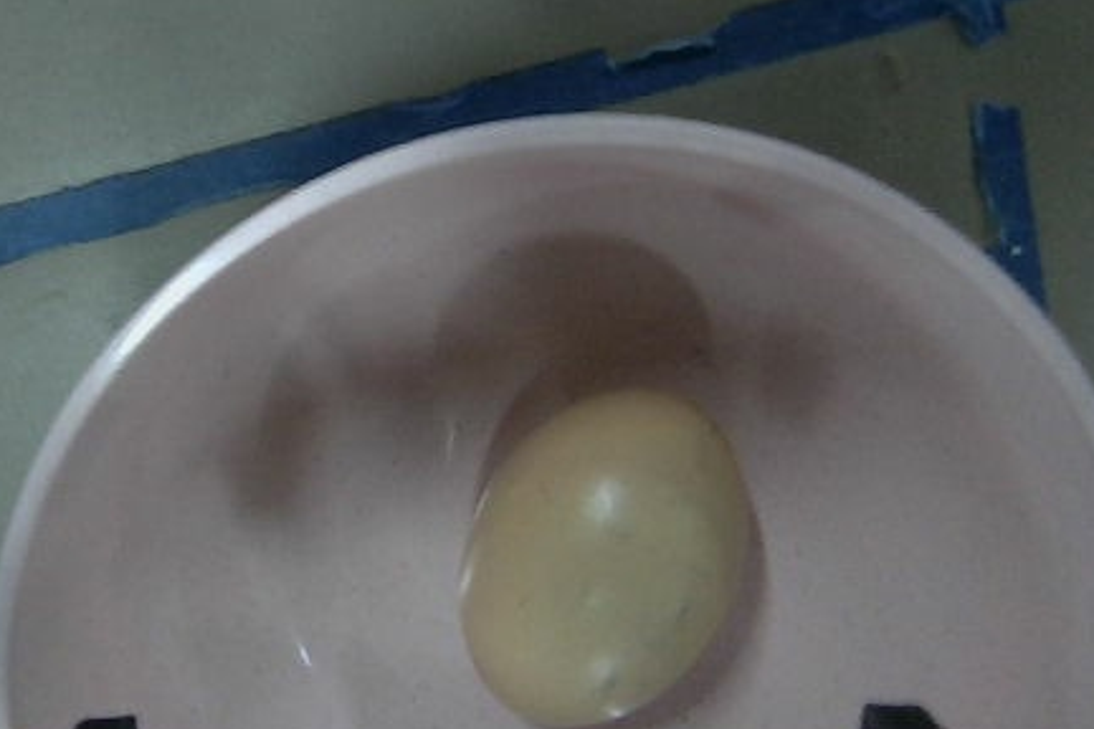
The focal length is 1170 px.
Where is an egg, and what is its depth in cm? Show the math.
Pixel: (614, 520)
Endpoints: (482, 678), (724, 436)
Size in the image = √((724 − 482)² + (678 − 436)²) = 342 px
True size ≈ 5.5 cm
Distance from the camera = focal length × true size ÷ size in the image = 1170 × 5.5 ÷ 342 = 18.8 cm
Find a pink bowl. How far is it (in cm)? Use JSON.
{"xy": [231, 565], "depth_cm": 19.6}
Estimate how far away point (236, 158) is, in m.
0.202
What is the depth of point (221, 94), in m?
0.200
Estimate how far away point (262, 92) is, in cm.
20.0
